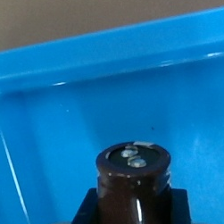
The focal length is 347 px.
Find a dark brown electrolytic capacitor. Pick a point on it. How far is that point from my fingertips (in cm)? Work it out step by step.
Where the fingertips would meet: pixel (136, 222), depth ≈ 16.4 cm
Dark brown electrolytic capacitor: pixel (130, 216), depth ≈ 12.7 cm
Forward = object depth − fingertip depth = 12.7 − 16.4 = -3.7 cm
Right of the fingertips ≈ 0.0 cm
Down from the fingertips ≈ -1.6 cm
Total distance = √(forward² + right² + down²) = √((-3.7)² + 0.0² + (-1.6)²) = 4.0 cm
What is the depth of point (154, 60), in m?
0.165
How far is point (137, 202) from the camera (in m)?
0.126
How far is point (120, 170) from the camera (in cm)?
12.8
